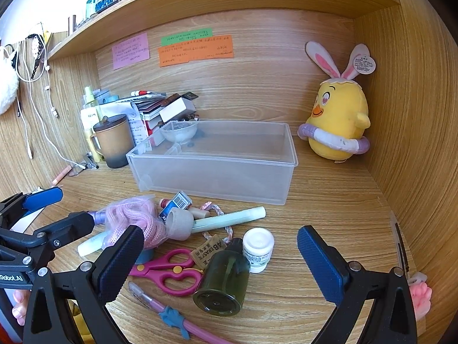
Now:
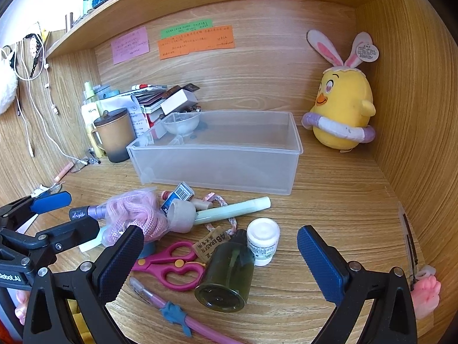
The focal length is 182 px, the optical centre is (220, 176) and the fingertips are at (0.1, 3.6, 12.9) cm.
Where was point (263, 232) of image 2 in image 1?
[258, 241]
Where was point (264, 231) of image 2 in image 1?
[259, 240]
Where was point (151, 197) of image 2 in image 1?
[150, 204]
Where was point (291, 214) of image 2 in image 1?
[285, 223]
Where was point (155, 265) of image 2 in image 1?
[154, 271]
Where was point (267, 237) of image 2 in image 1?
[262, 246]
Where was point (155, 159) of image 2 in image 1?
[153, 166]
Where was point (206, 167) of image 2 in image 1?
[203, 177]
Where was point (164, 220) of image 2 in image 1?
[163, 228]
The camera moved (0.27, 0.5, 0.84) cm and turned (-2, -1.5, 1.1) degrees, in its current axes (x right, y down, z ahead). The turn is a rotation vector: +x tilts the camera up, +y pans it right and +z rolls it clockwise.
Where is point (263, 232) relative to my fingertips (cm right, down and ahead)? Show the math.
In image 1: (258, 241)
Lens distortion: small
Corrected for the turn = (258, 241) rotated by (2, 1.5, -1.1) degrees = (264, 234)
Disparity in y = 234 − 232 = 2 px, too small to triangulate
Estimated depth ≈ 14.7 cm
Right of the camera ≈ 3.7 cm
Down from the camera ≈ 4.7 cm
Offset = (right, down, depth) − fingertips = (3.7, 4.7, 14.7) − (0.1, 3.6, 12.9) = (3.6, 1.1, 1.8) cm
Is that point where the fingertips would close? maybe
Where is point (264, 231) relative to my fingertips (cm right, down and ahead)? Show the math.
In image 1: (259, 240)
Lens distortion: small
Corrected for the turn = (259, 240) rotated by (2, 1.5, -1.1) degrees = (265, 233)
Disparity in y = 233 − 231 = 2 px, too small to triangulate
Estimated depth ≈ 14.8 cm
Right of the camera ≈ 3.8 cm
Down from the camera ≈ 4.7 cm
Offset = (right, down, depth) − fingertips = (3.8, 4.7, 14.8) − (0.1, 3.6, 12.9) = (3.7, 1.1, 1.9) cm
Is that point where the fingertips would close? no
